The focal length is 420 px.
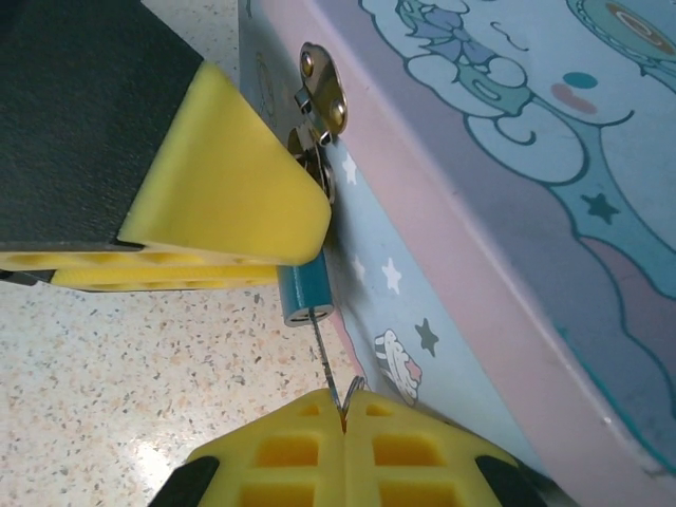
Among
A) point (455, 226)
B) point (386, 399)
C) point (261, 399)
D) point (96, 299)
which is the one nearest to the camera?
point (455, 226)

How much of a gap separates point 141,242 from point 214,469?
0.037m

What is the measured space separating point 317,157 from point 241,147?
0.024 meters

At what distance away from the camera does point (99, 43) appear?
69mm

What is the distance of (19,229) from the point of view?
0.064m

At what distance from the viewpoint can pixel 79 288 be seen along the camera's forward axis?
107 millimetres

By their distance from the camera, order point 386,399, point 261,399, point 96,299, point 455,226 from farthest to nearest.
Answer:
point 96,299 → point 261,399 → point 386,399 → point 455,226

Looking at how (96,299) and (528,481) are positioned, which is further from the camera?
(96,299)

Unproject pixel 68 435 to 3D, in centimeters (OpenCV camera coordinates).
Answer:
(-13.1, 8.6, 19.7)

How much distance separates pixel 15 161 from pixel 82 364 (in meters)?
0.182

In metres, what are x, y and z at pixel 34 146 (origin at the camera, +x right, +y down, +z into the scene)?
(-0.049, -0.018, 0.065)

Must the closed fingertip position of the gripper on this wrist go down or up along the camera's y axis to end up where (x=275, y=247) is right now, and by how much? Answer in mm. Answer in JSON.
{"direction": "up", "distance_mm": 37}

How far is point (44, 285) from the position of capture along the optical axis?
0.241m

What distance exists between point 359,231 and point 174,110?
43 mm

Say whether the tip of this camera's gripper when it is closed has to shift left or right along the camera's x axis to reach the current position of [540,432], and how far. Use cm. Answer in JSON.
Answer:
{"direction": "right", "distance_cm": 2.6}

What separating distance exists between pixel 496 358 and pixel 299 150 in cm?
6.7

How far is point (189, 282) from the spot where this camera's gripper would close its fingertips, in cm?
5.5

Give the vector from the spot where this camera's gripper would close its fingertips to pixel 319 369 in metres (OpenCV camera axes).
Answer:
(-0.010, 0.014, 0.086)

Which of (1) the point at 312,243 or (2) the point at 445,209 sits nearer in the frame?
(2) the point at 445,209

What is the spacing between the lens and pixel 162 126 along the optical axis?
70 millimetres

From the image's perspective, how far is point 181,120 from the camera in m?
0.070

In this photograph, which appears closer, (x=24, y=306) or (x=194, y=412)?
(x=194, y=412)

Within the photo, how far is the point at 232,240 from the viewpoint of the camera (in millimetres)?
77

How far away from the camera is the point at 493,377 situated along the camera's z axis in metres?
0.063

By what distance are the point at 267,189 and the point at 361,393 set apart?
46mm

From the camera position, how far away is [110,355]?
209 mm

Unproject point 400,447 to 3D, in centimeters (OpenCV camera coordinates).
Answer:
(1.1, 3.3, 7.3)
